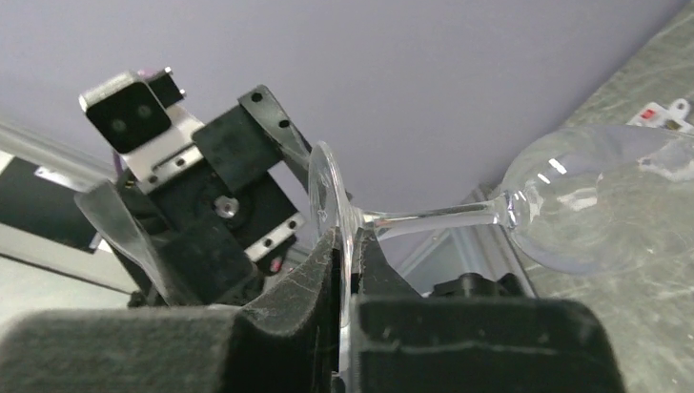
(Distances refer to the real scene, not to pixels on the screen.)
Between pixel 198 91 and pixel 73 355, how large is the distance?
0.629 metres

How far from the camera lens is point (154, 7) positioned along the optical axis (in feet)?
1.767

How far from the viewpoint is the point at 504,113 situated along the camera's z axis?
2.103ft

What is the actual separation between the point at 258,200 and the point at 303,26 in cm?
35.3

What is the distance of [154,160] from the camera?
28.5 cm

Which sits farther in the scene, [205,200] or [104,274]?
[104,274]

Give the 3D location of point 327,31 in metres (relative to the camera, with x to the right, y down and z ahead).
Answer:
(-0.026, -0.226, 0.560)

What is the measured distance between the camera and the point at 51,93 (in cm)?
60.4

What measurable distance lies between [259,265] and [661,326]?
404mm

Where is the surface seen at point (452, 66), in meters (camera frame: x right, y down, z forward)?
(0.155, -0.191, 0.595)

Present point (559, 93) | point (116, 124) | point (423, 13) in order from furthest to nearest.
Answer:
point (559, 93) > point (423, 13) > point (116, 124)

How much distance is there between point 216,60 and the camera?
0.582 metres

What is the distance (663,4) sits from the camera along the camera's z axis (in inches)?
21.38

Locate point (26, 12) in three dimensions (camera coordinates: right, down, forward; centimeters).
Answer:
(-41.0, -23.5, 54.2)

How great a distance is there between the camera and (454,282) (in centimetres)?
49.0

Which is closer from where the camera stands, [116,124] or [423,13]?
[116,124]

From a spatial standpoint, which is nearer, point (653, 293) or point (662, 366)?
point (662, 366)

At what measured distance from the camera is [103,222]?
0.241 m

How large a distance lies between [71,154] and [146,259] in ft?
1.779

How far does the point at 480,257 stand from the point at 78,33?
26.03 inches

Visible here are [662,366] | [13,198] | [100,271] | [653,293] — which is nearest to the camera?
[662,366]

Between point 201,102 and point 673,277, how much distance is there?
63.2cm

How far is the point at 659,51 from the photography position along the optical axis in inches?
20.98
